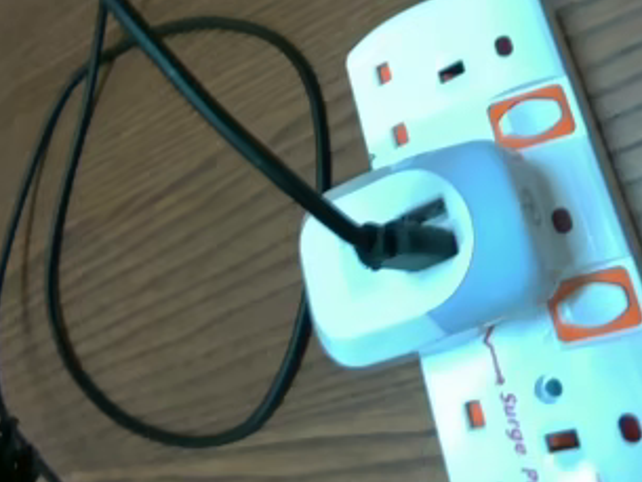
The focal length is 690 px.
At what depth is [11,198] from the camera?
403 millimetres

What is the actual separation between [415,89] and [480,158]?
0.186 feet

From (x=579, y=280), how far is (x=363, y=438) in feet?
0.34

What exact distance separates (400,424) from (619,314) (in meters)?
0.09

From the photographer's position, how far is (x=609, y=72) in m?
0.20

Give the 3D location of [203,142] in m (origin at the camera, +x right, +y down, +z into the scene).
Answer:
(-0.053, -0.045, 0.308)

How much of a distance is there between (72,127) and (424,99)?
23.3 cm

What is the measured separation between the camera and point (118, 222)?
34.0cm

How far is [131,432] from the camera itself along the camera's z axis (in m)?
0.32

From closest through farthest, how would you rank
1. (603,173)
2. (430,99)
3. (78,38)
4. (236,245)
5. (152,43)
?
(152,43)
(603,173)
(430,99)
(236,245)
(78,38)

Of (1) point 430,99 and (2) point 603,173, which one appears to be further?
(1) point 430,99

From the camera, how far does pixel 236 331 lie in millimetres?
284

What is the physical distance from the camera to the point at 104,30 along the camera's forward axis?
344 millimetres

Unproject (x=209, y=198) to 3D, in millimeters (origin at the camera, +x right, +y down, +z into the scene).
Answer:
(-49, -19, 301)

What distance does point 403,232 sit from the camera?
14.9 cm

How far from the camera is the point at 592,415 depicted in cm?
17.1

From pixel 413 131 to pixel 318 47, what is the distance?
8.0 centimetres

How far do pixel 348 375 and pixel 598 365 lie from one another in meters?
0.10

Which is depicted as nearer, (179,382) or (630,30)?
(630,30)

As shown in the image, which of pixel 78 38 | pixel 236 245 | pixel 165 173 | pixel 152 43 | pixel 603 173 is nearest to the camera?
pixel 152 43

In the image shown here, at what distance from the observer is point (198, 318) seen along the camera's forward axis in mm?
299

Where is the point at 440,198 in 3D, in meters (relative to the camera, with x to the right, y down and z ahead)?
(0.029, -0.010, 0.167)

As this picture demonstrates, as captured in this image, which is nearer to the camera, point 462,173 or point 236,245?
point 462,173
